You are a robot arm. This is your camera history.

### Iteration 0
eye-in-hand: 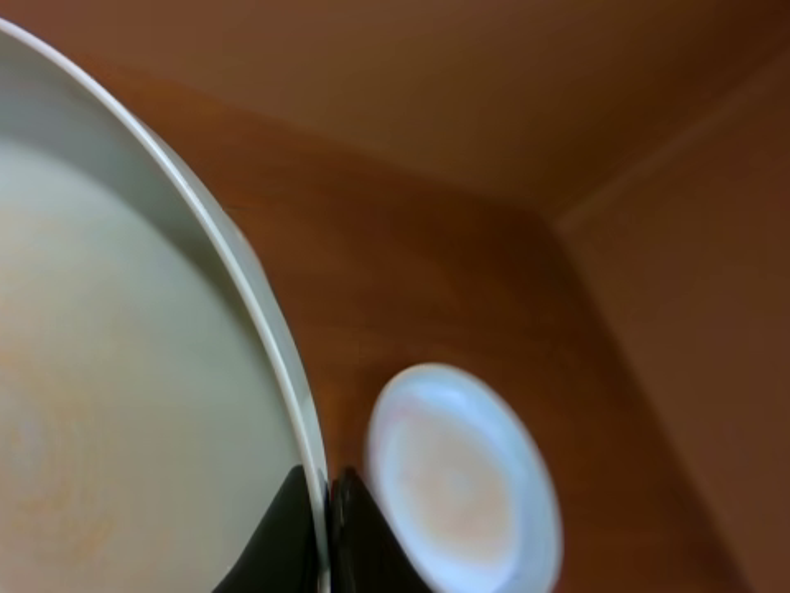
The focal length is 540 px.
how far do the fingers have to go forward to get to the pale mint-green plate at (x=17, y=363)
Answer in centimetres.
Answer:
About 4.4cm, forward only.

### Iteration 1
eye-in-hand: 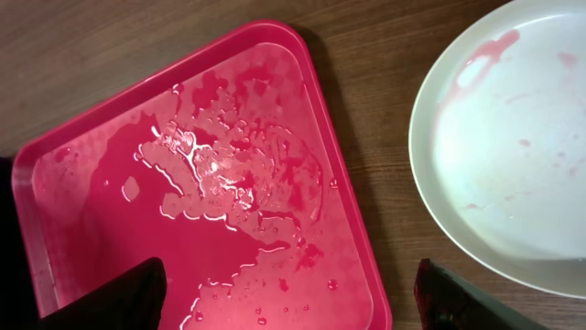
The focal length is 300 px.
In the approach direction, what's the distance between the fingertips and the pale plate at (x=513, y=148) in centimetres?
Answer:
11.9cm ahead.
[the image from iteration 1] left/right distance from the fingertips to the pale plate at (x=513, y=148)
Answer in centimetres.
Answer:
Close to 15.3cm to the right.
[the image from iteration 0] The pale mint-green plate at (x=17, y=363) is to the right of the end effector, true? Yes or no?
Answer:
No.
